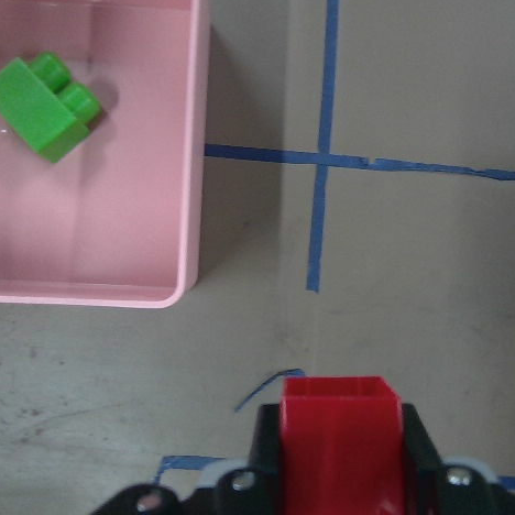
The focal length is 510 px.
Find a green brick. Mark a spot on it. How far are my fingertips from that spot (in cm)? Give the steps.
Where the fingertips would meet: at (335, 435), depth ≈ 16.0 cm
Green brick: at (50, 108), depth ≈ 36.3 cm
Forward = object depth - fingertip depth = 36.3 - 16.0 = 20.3 cm
Right of the fingertips ≈ -18.8 cm
Down from the fingertips ≈ -15.9 cm
Straight-line distance = sqrt(forward^2 + right^2 + down^2) = sqrt(20.3^2 + (-18.8)^2 + (-15.9)^2) = 31.9 cm
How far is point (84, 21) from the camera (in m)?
0.402
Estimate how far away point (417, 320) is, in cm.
39.9
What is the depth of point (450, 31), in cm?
41.7
